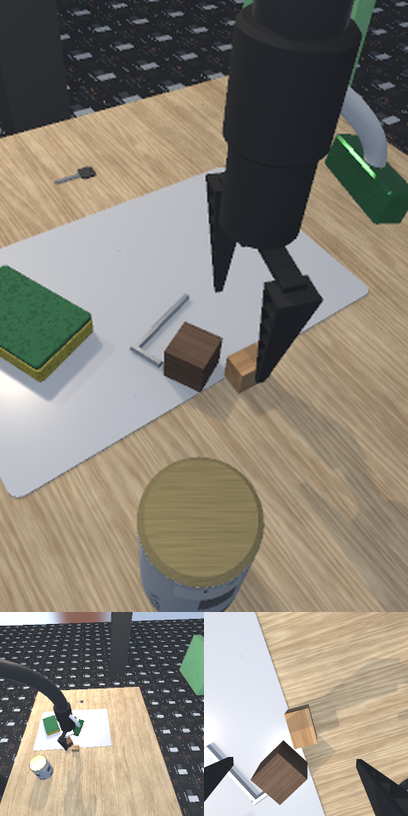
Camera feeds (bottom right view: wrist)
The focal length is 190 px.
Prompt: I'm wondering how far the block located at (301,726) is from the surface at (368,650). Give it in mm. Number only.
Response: 109

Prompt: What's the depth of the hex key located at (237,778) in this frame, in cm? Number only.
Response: 21.8

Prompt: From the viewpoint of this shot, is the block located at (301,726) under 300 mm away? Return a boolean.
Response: true

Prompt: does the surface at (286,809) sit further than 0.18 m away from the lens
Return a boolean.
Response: true

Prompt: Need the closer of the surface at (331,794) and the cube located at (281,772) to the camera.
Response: cube located at (281,772)

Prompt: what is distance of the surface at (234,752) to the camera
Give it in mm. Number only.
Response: 219

